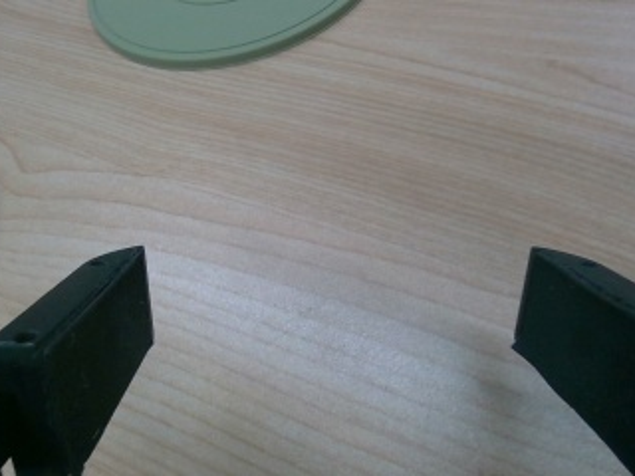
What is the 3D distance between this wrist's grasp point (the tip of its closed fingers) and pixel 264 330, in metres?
0.037

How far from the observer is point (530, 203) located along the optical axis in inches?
5.61

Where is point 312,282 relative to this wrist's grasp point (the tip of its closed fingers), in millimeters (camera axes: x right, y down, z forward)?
(-5, 8, 26)

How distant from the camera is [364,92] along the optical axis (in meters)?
0.173

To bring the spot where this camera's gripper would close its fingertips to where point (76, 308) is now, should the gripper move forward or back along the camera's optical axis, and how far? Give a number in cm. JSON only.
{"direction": "back", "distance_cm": 4.5}

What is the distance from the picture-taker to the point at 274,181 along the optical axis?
0.521 feet

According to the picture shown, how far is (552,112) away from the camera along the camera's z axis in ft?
0.517

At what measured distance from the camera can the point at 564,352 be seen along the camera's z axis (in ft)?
0.274

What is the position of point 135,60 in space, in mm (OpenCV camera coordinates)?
(-87, -85, 201)

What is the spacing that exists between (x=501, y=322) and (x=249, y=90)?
13.2cm

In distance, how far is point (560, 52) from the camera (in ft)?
0.558

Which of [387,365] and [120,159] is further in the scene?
[120,159]

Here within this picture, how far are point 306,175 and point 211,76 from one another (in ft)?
0.239

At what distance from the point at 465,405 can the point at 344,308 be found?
0.139 feet

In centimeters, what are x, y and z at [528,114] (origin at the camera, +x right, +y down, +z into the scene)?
(7.6, -4.5, 15.9)

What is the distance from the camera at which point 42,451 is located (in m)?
0.060

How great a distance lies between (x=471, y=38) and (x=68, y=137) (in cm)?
17.7

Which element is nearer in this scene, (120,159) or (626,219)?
(626,219)

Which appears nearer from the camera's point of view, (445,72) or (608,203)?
(608,203)

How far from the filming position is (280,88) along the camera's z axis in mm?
180

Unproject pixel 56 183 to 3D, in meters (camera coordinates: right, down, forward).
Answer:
(-0.107, -0.022, 0.172)

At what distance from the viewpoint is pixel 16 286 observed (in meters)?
0.152

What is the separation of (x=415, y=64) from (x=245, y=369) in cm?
13.5

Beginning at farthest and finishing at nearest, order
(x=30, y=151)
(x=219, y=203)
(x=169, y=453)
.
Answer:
(x=30, y=151)
(x=219, y=203)
(x=169, y=453)

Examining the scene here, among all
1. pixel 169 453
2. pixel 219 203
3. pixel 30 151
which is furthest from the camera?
pixel 30 151

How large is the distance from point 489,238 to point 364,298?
0.144ft

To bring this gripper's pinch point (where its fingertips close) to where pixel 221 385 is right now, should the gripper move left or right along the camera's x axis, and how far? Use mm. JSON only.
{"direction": "left", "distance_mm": 32}
